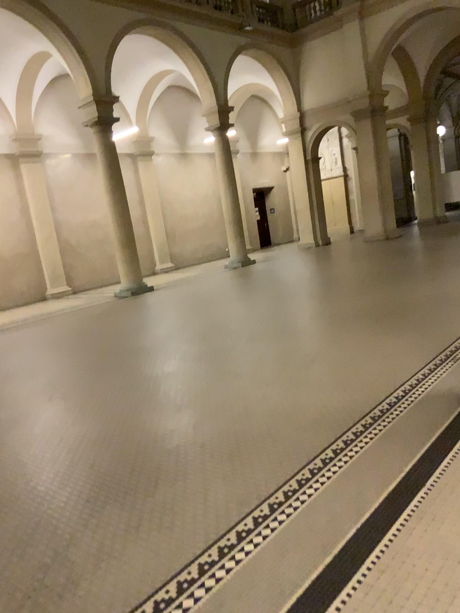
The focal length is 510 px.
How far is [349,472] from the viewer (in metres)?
2.74

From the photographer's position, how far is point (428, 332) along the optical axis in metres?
4.91

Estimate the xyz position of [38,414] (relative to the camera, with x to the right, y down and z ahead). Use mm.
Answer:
(-1695, 1019, 4535)

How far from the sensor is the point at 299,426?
341 cm

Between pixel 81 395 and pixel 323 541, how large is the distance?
10.7 feet

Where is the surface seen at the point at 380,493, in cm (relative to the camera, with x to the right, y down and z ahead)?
(74, 94, 247)

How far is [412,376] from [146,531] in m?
2.38

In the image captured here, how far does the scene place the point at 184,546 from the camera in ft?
7.59

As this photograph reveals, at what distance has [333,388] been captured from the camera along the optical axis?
4.05 m

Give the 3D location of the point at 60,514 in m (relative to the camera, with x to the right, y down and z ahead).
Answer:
(-0.92, 1.17, 2.78)

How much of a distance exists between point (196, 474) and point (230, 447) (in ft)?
1.12

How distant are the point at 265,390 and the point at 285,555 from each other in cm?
211

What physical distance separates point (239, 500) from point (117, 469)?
974 millimetres

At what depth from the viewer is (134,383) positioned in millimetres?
4984

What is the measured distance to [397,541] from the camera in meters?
2.11

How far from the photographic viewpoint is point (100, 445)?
3.64 meters

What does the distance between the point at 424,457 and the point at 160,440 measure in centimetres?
174

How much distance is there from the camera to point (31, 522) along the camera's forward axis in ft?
9.02
